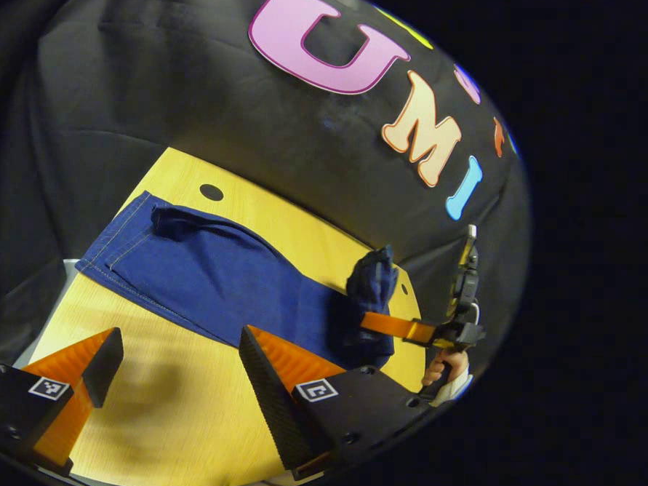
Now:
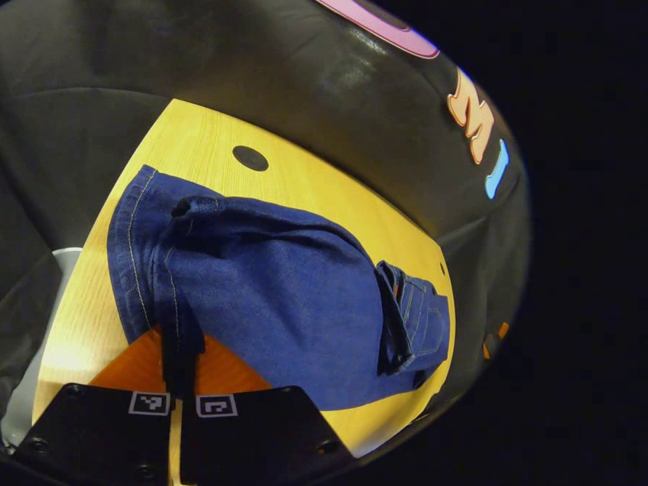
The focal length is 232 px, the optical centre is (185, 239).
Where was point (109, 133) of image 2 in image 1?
[121, 168]
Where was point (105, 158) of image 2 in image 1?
[116, 187]
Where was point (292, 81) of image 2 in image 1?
[249, 133]
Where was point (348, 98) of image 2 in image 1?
[292, 142]
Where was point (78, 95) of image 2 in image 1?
[103, 138]
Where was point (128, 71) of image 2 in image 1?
[138, 125]
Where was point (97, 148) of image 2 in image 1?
[112, 178]
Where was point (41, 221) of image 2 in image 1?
[59, 228]
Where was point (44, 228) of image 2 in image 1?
[59, 235]
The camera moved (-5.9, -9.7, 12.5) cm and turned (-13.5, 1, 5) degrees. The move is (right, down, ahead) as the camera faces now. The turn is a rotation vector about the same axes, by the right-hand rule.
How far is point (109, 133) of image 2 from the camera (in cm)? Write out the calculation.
In image 1: (121, 168)
Lens distortion: too large to triangulate
Depth ≈ 36.4 cm
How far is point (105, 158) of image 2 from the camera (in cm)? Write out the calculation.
In image 1: (116, 187)
Lens distortion: too large to triangulate
Depth ≈ 41.5 cm
